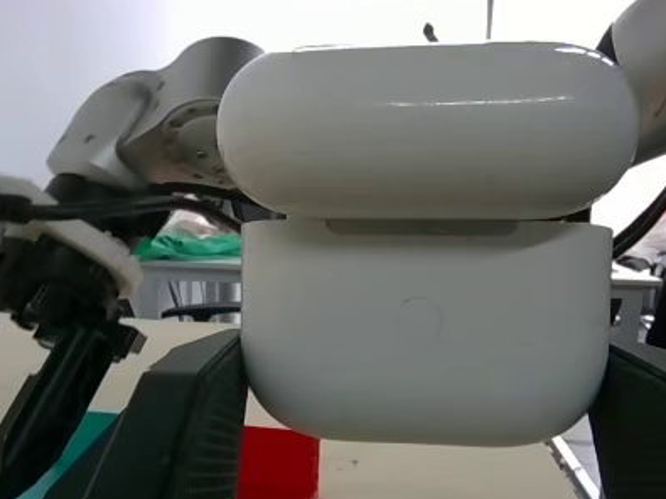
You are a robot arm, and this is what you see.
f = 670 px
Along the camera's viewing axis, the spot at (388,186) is 7.7 centimeters out.
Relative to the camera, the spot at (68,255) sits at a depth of 26.4 centimeters.
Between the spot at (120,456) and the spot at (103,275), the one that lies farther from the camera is the spot at (103,275).
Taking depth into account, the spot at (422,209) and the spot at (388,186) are 0.5 centimeters apart.
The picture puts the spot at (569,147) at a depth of 7.3 centimeters.
